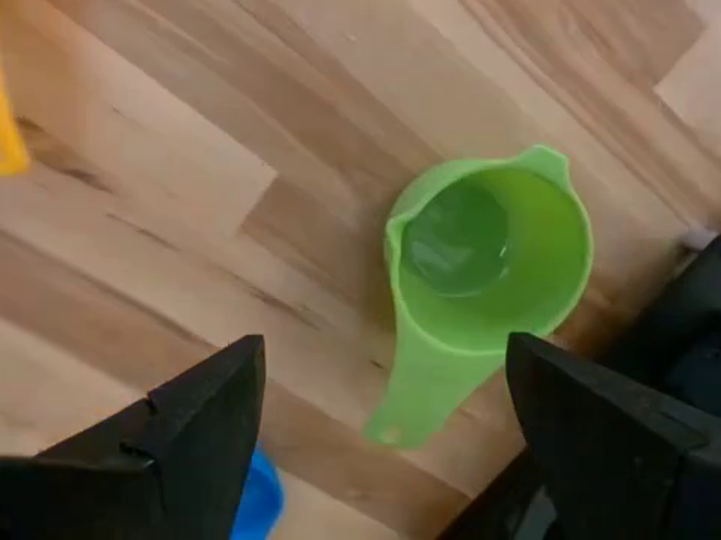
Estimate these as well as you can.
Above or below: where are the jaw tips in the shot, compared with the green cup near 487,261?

below

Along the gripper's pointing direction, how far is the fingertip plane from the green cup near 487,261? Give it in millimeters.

approximately 129 millimeters

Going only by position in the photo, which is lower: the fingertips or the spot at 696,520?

the spot at 696,520

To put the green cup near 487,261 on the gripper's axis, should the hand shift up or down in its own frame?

down

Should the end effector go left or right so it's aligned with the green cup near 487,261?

right

